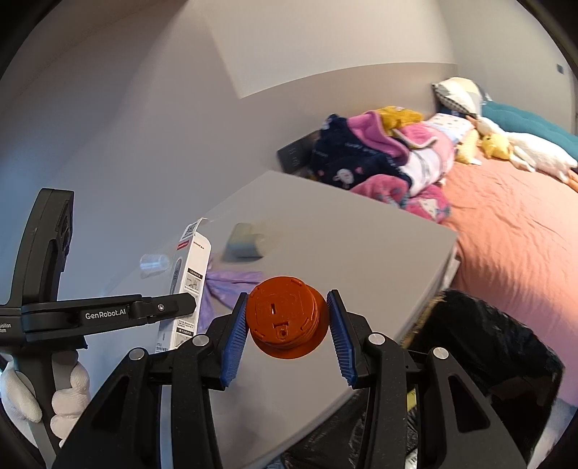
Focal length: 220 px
Query: quick q: the spot at (234, 165) farther from cam than the spot at (363, 259)?
Options: No | Yes
Result: Yes
Query: how far apart the spot at (120, 139) and the spot at (463, 173)
Options: 12.5 in | 24.5 in | 47.9 in
Result: 47.9 in
Query: If I'm looking through this camera, how far away is the spot at (339, 402)?
Options: 6.8 in | 9.7 in | 13.8 in
Result: 6.8 in
Query: What's the distance to the spot at (327, 200) from the camera position?
Options: 3.3 in | 9.3 in | 15.7 in | 5.5 in
Result: 15.7 in
